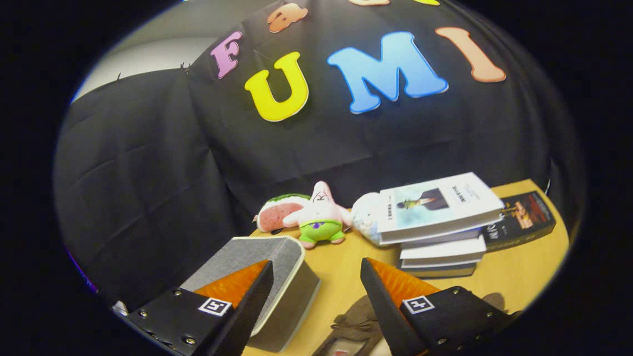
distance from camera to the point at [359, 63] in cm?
50 centimetres
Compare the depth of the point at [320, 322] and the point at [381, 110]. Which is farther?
the point at [381, 110]
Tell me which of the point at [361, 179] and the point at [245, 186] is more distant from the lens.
the point at [245, 186]
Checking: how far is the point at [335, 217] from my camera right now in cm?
53 centimetres
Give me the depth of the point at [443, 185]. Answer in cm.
37 centimetres
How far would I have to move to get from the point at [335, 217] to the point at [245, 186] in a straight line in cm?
68 centimetres
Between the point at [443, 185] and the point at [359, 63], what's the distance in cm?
52 centimetres
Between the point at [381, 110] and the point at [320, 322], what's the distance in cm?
70 centimetres
